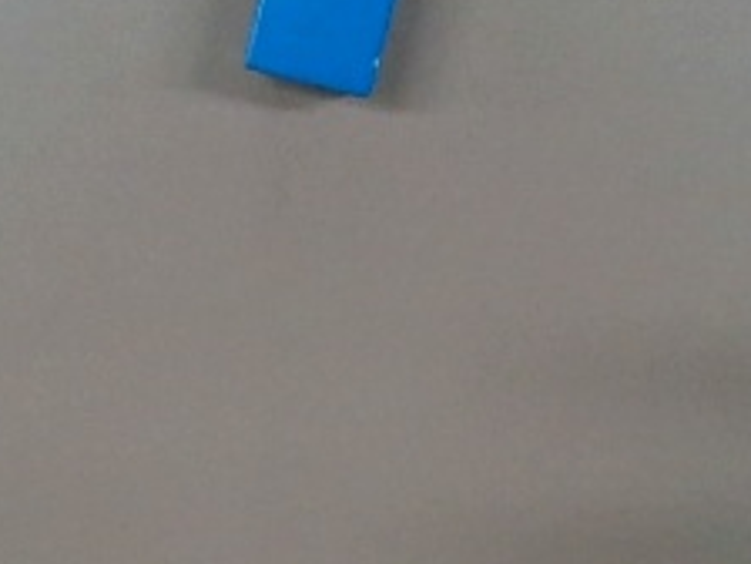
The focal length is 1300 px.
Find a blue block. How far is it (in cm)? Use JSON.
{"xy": [323, 15], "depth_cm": 49.3}
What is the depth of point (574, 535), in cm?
59.8
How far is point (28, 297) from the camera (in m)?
0.571
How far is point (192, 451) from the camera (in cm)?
58.9
